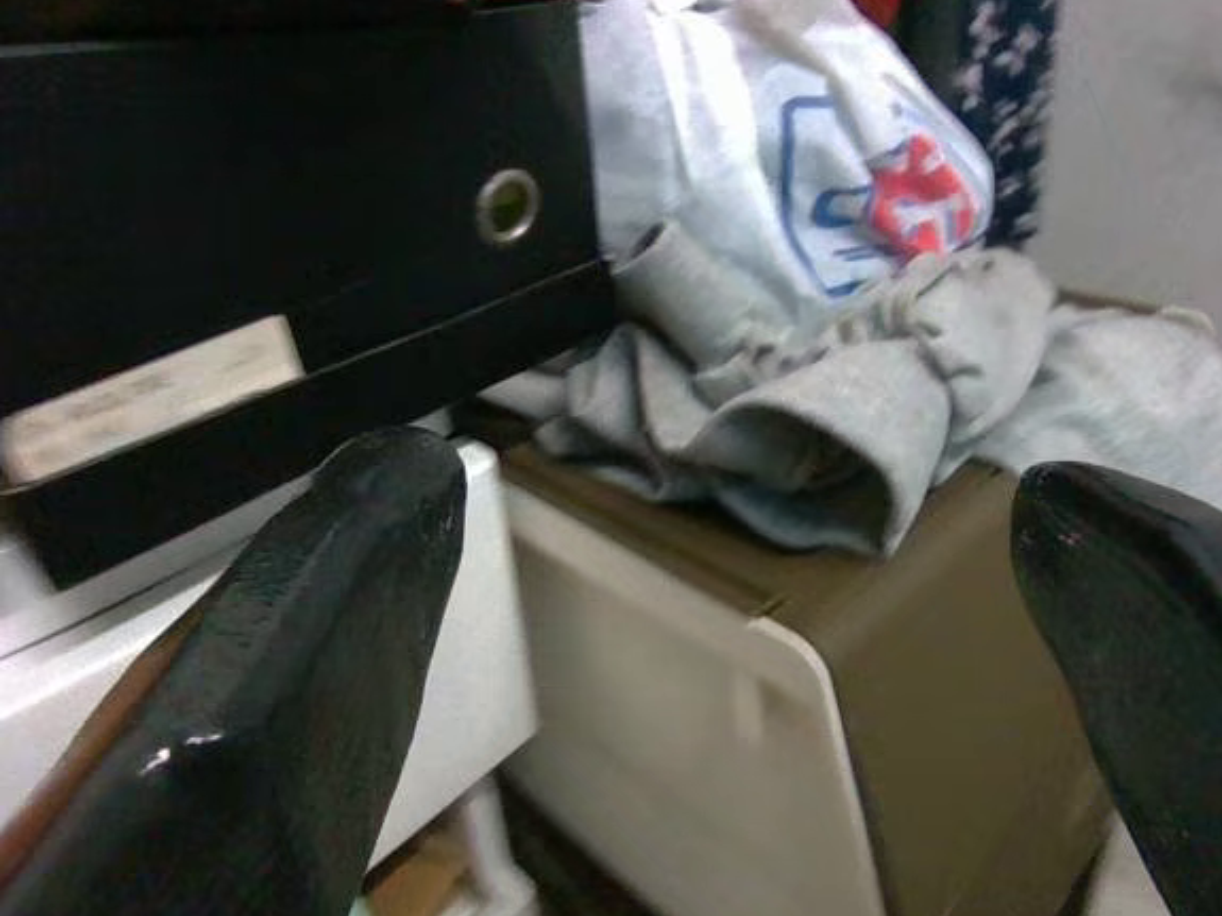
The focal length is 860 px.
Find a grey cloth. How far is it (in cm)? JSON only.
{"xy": [819, 421], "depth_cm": 27.2}
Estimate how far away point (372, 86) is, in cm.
24.3
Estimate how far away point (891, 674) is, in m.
0.286
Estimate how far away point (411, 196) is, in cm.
26.4
